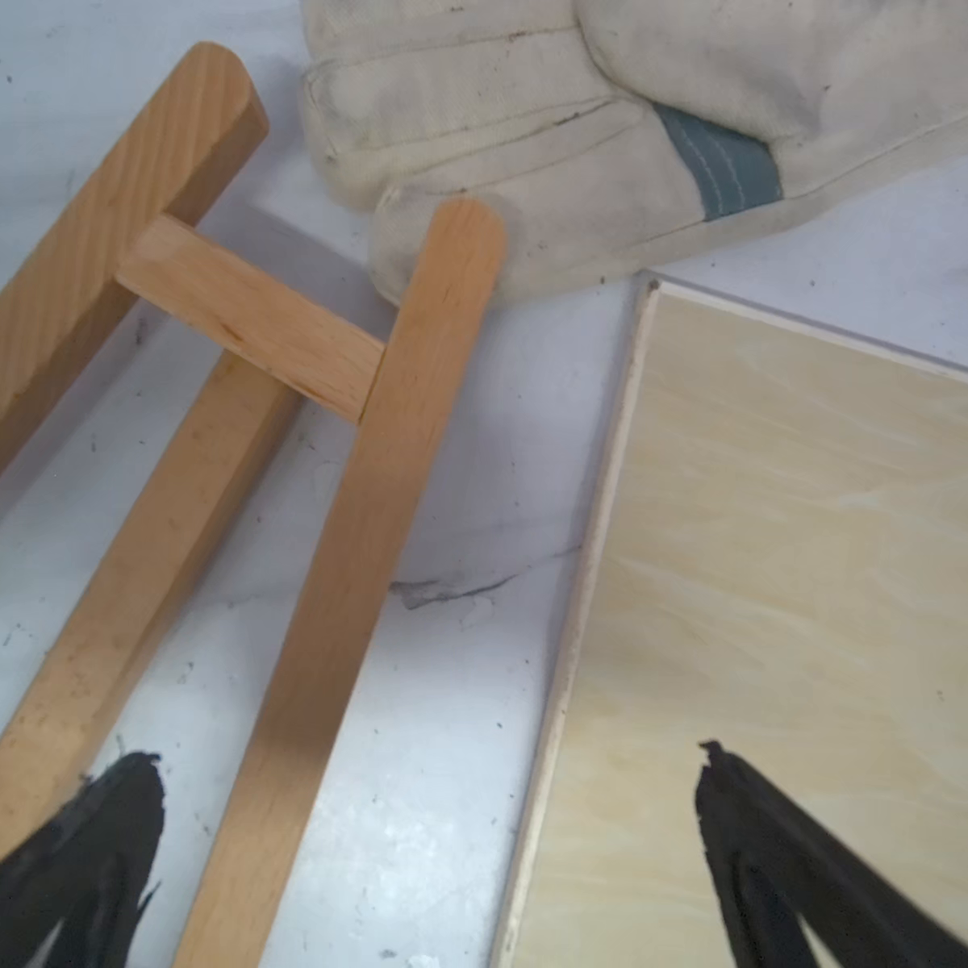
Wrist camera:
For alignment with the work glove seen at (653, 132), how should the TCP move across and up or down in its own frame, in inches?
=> It's 2.3 inches right and 3.9 inches up.
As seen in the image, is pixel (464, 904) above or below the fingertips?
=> In the image, pixel (464, 904) is below the fingertips.
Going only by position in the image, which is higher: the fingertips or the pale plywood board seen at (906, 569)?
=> The pale plywood board seen at (906, 569) is higher in the image.
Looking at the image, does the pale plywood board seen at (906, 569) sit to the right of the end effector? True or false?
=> True
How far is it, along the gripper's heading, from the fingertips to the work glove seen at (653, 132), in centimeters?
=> Still 11.3 centimeters.
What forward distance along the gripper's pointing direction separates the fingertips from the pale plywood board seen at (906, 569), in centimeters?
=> Around 6.8 centimeters to go.
